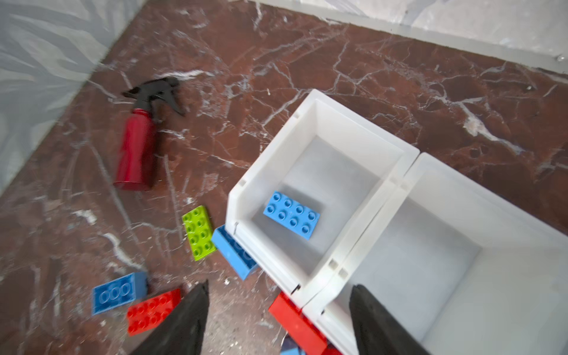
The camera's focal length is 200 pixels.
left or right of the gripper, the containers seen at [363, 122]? It's right for the containers seen at [363, 122].
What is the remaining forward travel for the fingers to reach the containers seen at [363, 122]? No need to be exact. 0.14 meters more.
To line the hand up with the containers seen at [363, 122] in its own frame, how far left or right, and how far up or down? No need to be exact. It's 0.09 meters to the right and 0.05 meters up.
